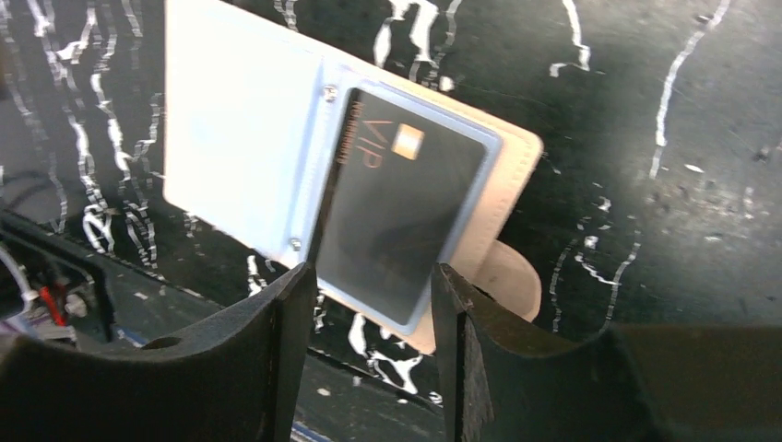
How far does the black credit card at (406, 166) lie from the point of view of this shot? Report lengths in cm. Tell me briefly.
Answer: Approximately 14.7 cm.
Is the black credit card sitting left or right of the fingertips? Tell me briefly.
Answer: Right!
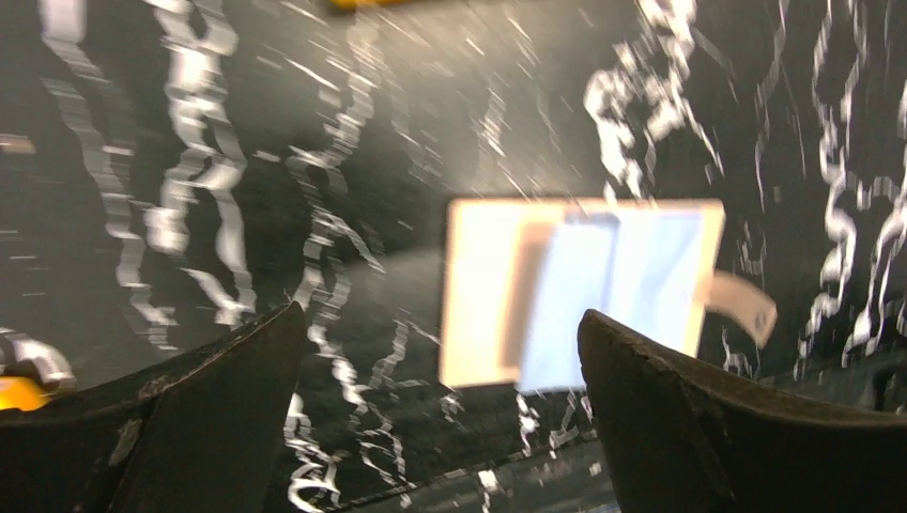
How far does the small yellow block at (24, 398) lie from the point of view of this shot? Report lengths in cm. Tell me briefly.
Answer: Approximately 21.6 cm.
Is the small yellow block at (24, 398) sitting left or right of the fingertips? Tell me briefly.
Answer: Left!
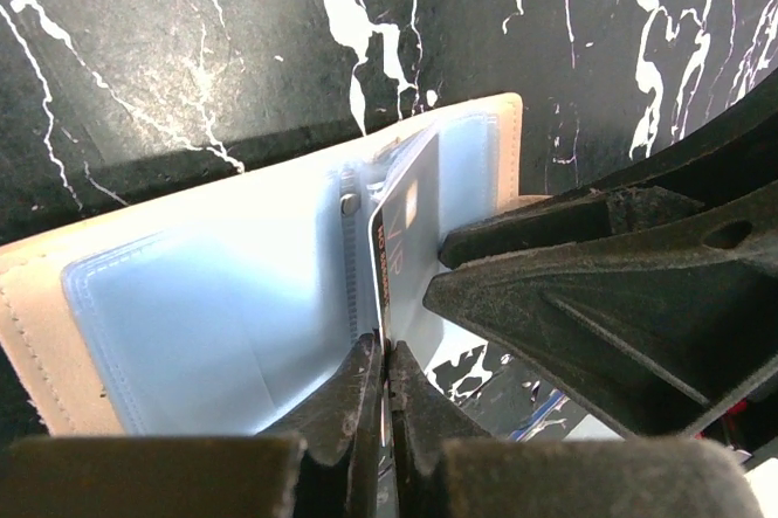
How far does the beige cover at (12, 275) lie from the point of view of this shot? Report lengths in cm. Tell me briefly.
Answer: Approximately 10.0 cm.
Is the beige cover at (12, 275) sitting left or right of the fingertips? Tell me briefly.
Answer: Left!
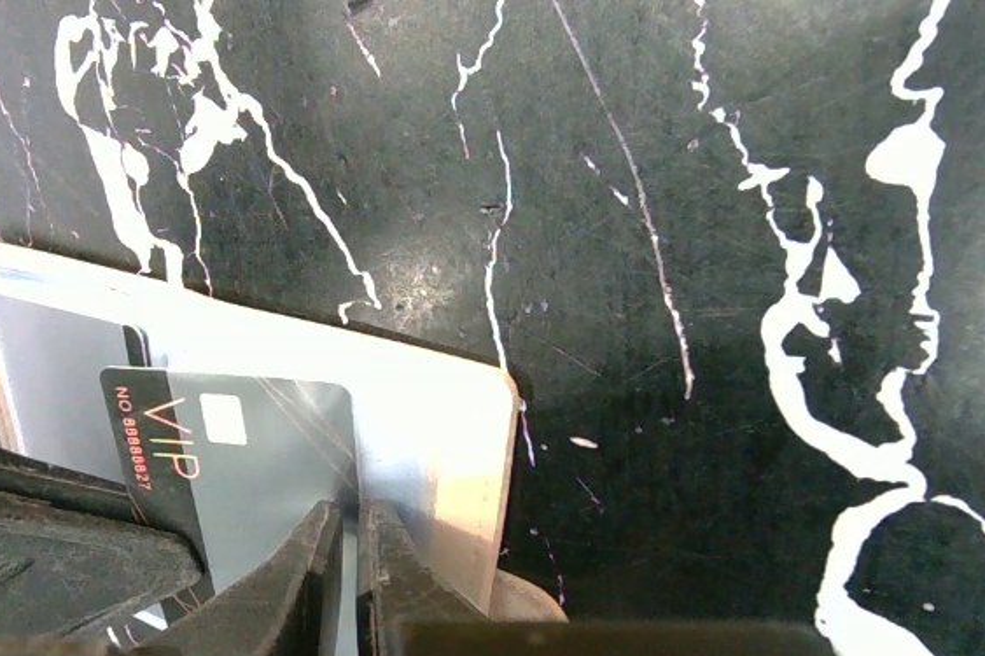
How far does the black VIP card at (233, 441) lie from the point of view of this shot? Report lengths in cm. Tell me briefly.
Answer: Approximately 15.9 cm.
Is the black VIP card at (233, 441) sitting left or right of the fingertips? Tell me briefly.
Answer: Left!
